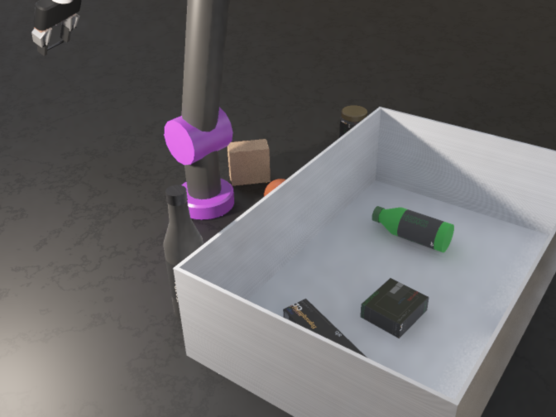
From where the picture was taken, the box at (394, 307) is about 967 millimeters away.
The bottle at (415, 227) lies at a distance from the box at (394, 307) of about 202 millimeters.
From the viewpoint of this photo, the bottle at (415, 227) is 1116 millimeters away.
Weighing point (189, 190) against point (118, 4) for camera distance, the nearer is point (189, 190).
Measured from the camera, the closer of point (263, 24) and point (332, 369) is point (332, 369).
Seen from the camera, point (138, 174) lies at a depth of 1379 millimeters.
